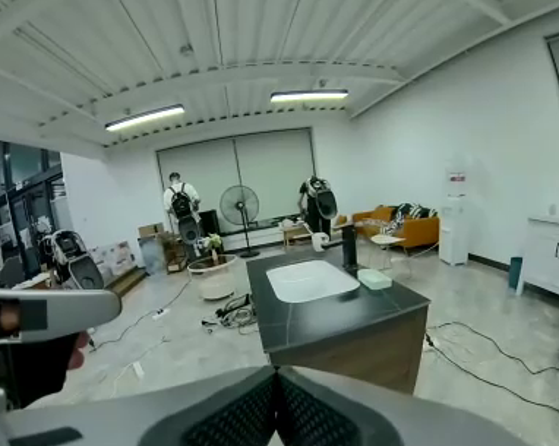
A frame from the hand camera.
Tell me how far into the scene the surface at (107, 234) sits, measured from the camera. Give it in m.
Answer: 4.427 m
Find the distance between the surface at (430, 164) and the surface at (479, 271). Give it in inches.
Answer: 68.4 in
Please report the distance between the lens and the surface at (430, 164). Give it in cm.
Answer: 301.2 cm
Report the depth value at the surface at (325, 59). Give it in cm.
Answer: 274.5 cm
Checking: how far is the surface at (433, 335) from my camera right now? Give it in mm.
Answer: 1268 mm
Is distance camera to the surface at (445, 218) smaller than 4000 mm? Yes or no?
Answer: Yes
